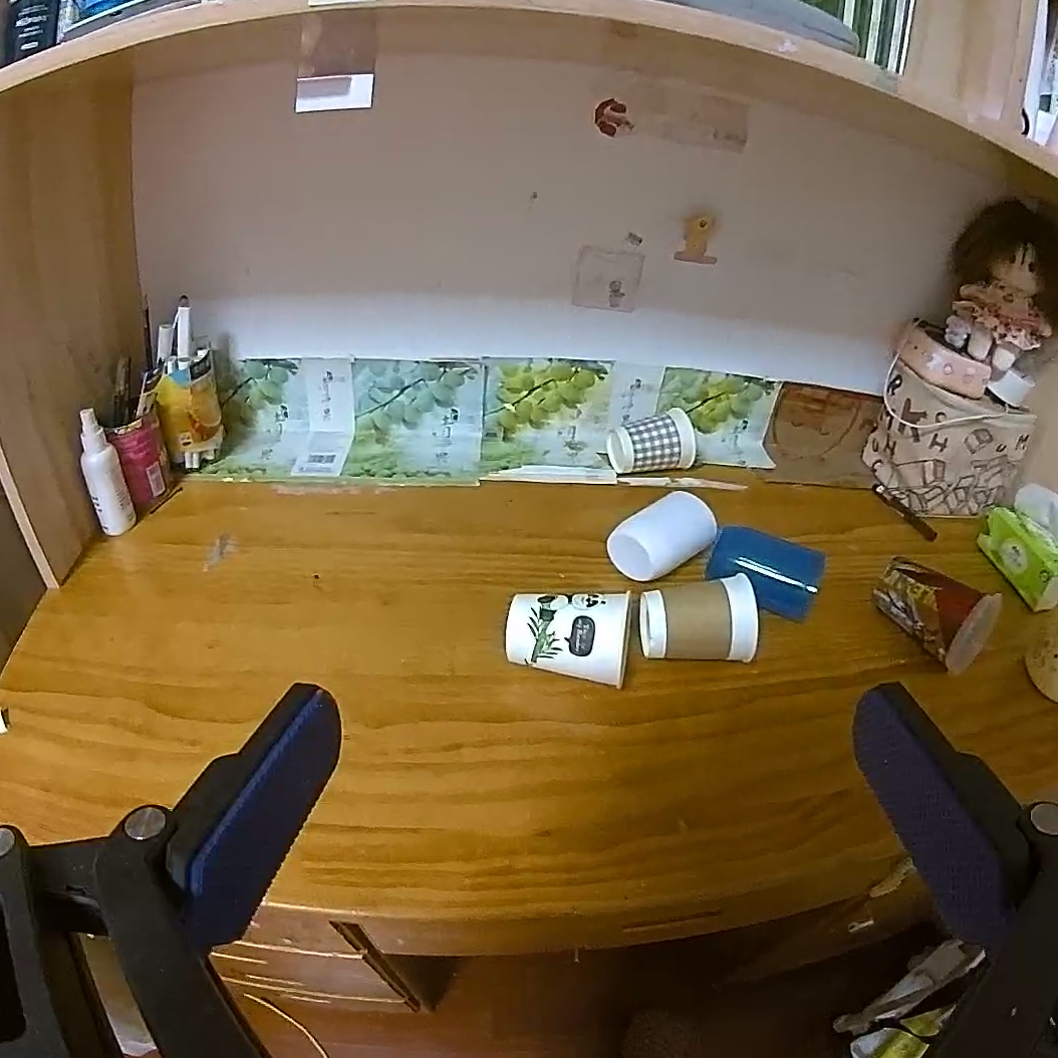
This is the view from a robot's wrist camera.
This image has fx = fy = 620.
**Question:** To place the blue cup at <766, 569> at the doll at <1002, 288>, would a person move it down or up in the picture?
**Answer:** up

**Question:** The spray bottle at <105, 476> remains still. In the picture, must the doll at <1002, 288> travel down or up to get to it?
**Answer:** down

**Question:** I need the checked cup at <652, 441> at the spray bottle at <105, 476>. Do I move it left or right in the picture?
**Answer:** left

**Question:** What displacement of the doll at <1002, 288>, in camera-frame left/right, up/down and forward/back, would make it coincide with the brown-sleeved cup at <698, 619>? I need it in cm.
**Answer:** left 42.8 cm, then down 35.5 cm, then back 15.2 cm

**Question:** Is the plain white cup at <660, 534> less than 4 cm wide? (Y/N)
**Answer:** N

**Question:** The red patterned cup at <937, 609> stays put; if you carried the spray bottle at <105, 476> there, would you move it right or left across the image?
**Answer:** right

